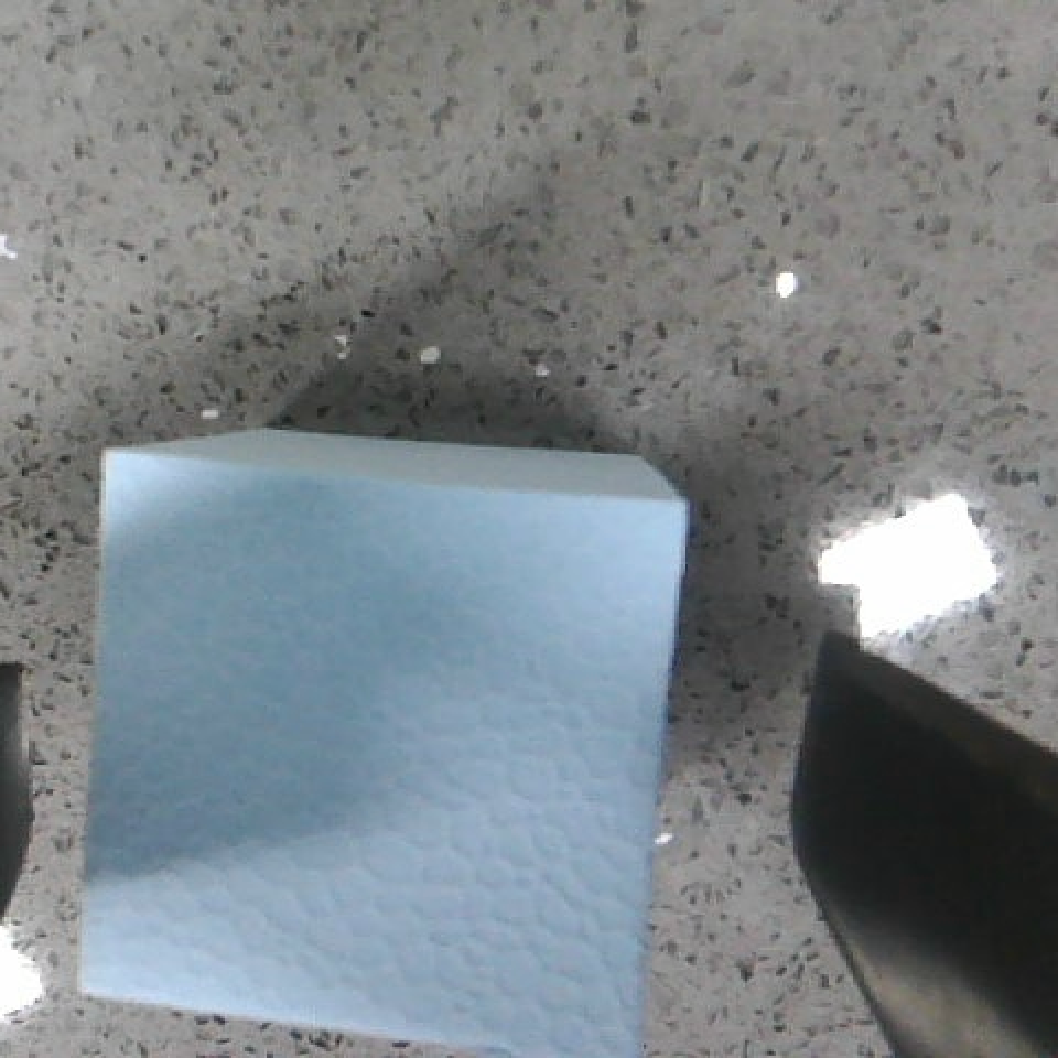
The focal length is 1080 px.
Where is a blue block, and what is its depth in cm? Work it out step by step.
Pixel: (384, 655)
Edges: (97, 721), (660, 763)
Apparent size = √((660 - 97)² + (763 - 721)²) = 565 px
Real size ≈ 5.8 cm
Distance = focal length × real size / apparent size = 1080 × 5.8 / 565 = 11.1 cm
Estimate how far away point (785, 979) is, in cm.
16.7
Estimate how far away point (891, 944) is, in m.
0.085
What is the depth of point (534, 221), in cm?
16.3
